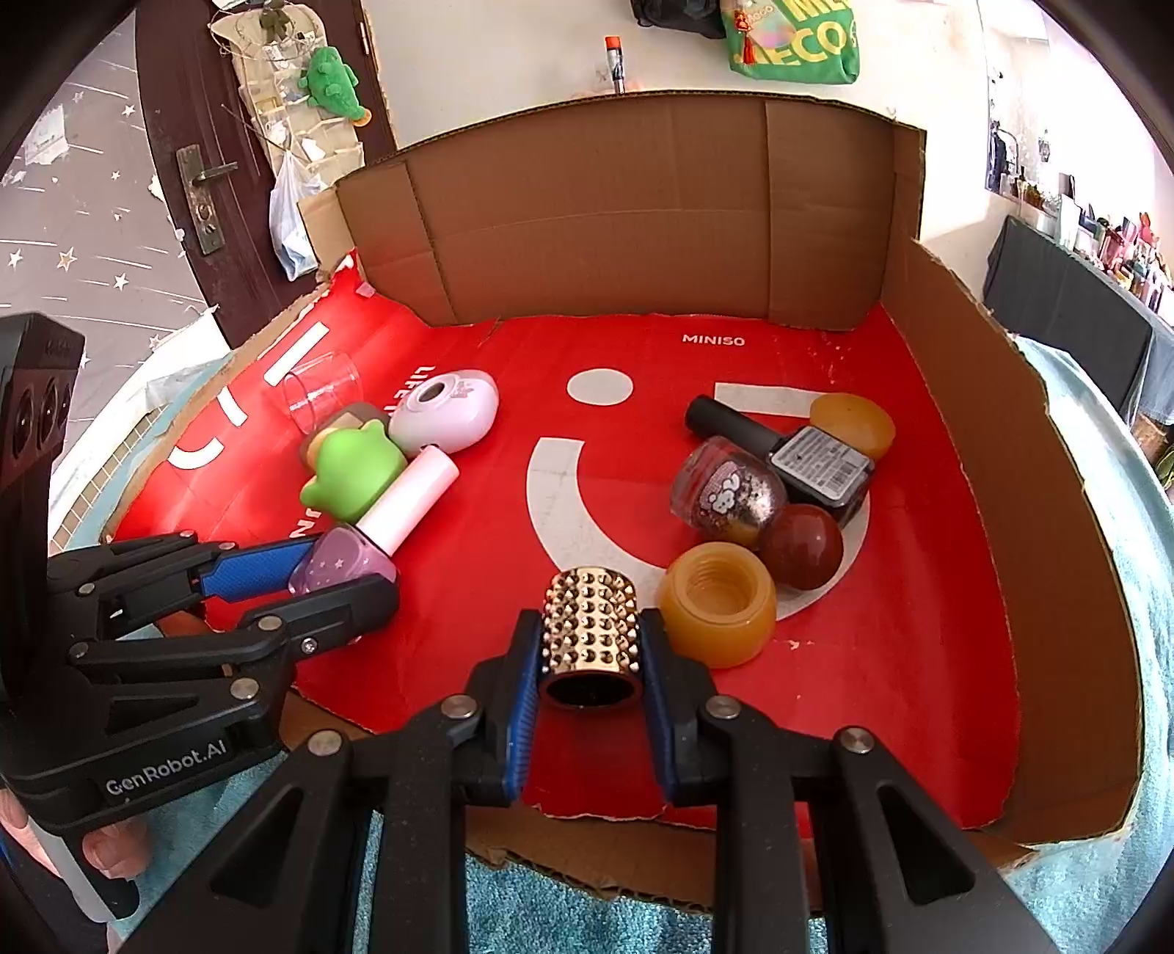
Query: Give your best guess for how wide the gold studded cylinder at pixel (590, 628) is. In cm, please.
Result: 2.3
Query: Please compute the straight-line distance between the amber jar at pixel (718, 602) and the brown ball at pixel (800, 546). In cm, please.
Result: 2.9
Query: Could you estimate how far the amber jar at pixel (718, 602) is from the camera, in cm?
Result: 11.7
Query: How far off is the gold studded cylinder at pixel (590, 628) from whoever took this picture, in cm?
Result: 10.3
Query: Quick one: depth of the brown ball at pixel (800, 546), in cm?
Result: 11.8
